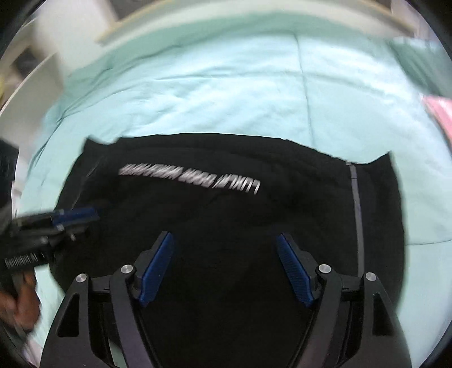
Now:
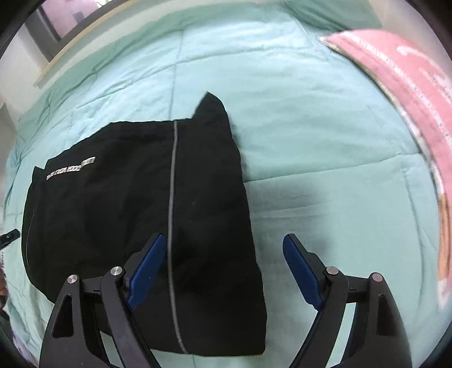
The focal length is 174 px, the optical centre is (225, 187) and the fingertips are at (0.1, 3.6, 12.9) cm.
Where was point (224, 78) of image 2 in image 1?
[364, 119]
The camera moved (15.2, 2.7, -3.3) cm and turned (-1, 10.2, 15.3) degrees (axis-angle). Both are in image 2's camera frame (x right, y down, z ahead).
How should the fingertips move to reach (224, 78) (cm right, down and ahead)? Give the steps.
Match in image 1: (364, 119)
Lens distortion: too large to triangulate
Depth ≈ 26.1 cm
Right of the camera ≈ -0.3 cm
Down from the camera ≈ -19.1 cm
Offset = (right, down, depth) − fingertips = (-0.3, -19.1, 26.1) − (0.1, 3.6, 12.9) = (-0.4, -22.7, 13.2) cm
Between the fingers? no
